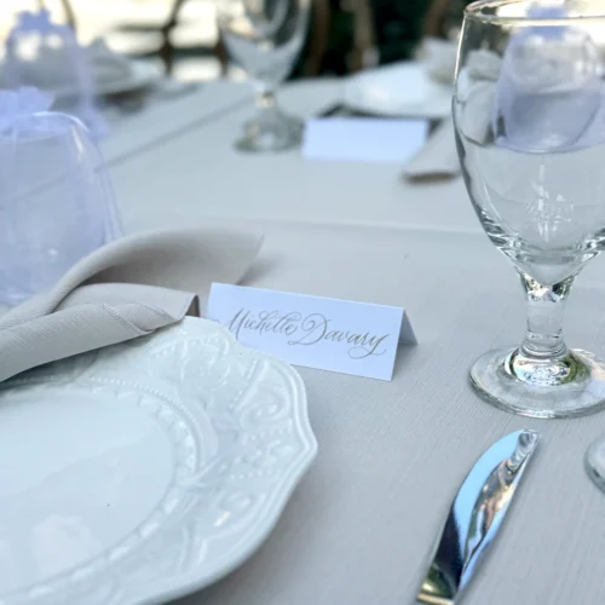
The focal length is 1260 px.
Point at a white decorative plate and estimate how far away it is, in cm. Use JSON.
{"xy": [398, 92], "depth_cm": 102.7}
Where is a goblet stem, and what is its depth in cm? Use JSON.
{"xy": [543, 336], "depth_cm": 61.4}
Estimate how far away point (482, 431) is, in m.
0.592
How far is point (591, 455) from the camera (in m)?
0.571
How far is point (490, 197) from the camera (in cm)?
59.0
